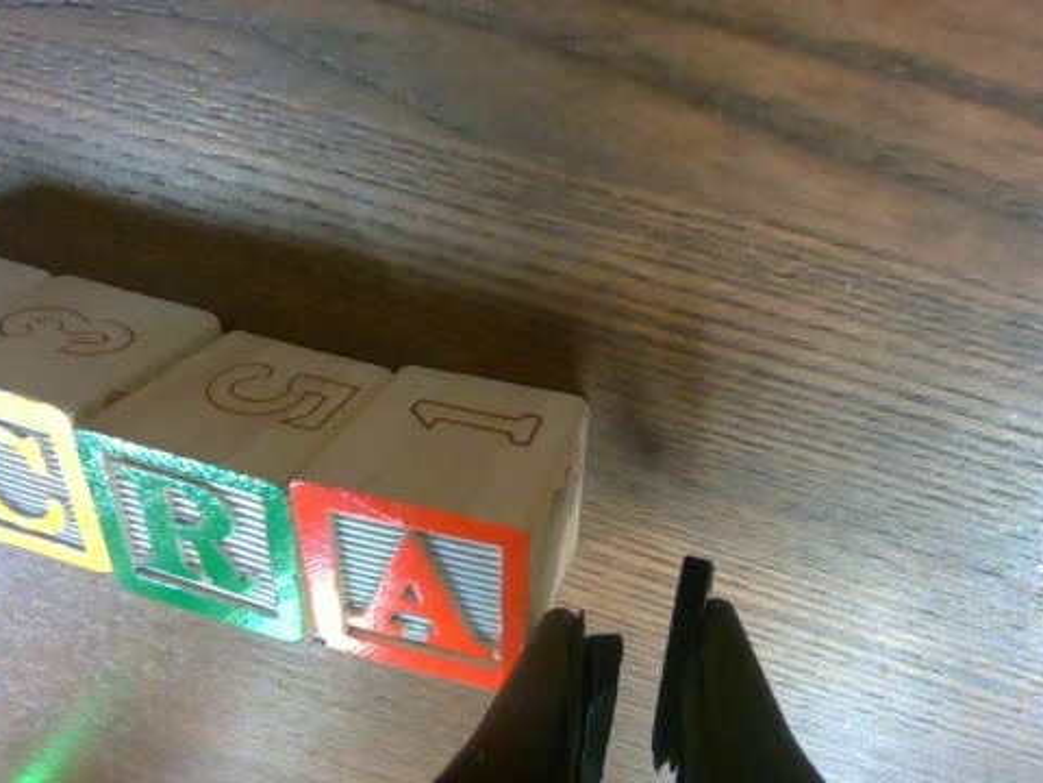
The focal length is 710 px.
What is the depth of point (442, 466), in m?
0.088
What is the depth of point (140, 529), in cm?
9.4
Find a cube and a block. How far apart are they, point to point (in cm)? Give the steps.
Cube: pixel (14, 370), depth ~ 9.1 cm
Block: pixel (437, 492), depth ~ 8.4 cm
Difference across the image ~ 5.9 cm
Depth difference = 9.1 - 8.4 = 0.7 cm
Total distance = sqrt(difference across the image**2 + depth difference**2) = sqrt(5.9**2 + 0.7**2) = 5.9 cm
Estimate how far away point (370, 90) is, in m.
0.089
